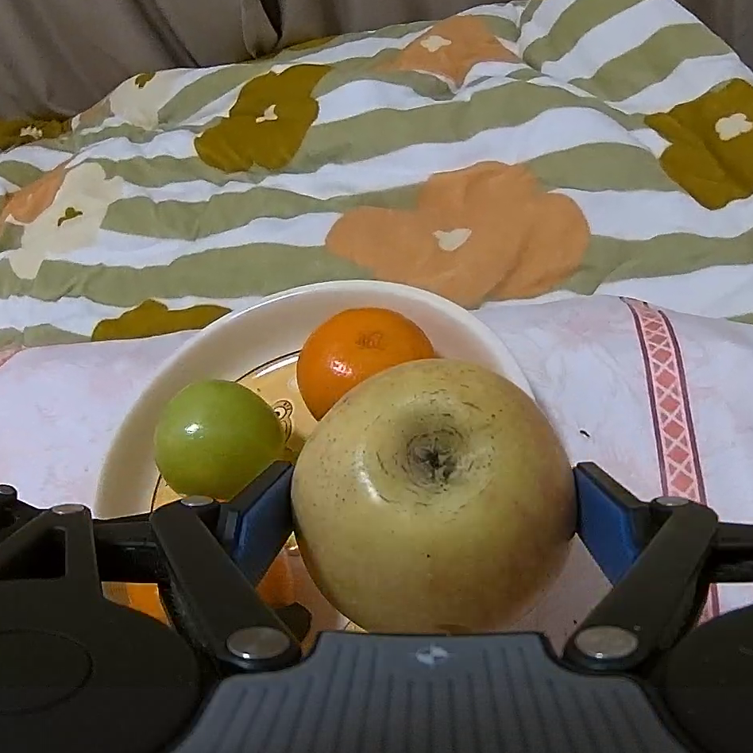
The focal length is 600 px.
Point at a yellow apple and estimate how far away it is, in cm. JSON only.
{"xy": [431, 485], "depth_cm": 10.9}
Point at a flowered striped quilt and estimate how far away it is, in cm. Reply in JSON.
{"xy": [564, 140], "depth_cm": 64.6}
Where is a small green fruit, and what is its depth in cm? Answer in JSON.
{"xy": [220, 435], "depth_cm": 21.7}
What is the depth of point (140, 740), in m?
0.039
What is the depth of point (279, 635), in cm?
6.0
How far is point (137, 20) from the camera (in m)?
1.118
